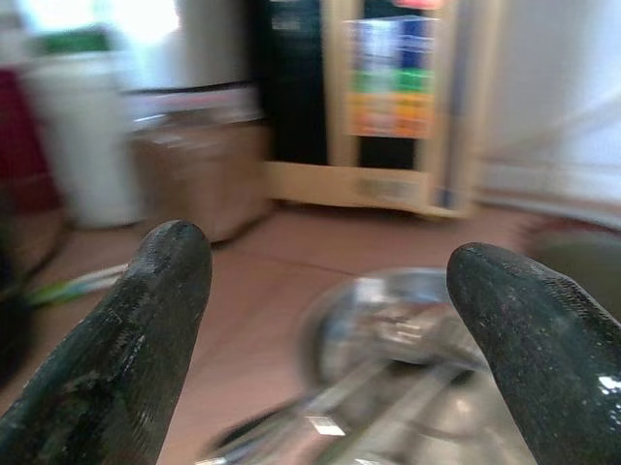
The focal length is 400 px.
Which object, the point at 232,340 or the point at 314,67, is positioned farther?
the point at 314,67

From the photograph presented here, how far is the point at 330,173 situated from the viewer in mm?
412

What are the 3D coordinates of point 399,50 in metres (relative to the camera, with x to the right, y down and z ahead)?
(0.077, -0.159, 0.342)

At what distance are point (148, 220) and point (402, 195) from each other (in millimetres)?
258

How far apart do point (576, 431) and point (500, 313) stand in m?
0.024

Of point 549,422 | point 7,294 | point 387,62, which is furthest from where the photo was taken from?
point 387,62

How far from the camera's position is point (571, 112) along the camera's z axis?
449mm

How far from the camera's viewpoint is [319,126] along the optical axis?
1.303ft

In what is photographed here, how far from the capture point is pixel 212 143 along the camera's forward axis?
349 mm

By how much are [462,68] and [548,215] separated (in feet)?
0.699

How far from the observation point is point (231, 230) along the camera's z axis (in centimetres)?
38.7

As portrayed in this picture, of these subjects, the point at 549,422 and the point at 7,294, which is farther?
the point at 7,294

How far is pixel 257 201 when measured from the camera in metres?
0.417

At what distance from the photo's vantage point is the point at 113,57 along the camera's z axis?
38.5 cm

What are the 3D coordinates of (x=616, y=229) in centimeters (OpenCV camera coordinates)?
(32.0, -0.1, 40.5)

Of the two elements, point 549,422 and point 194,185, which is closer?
point 549,422

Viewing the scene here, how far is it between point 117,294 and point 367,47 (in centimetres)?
34.3

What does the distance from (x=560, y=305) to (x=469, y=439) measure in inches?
5.27

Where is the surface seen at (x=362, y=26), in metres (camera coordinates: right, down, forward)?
(0.045, -0.182, 0.346)

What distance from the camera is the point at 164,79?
13.79 inches

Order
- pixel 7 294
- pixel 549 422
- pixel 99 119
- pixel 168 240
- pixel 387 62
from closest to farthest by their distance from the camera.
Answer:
pixel 549 422 < pixel 168 240 < pixel 7 294 < pixel 387 62 < pixel 99 119

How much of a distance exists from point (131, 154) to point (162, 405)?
34.7cm

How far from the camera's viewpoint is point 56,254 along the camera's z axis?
0.391 m
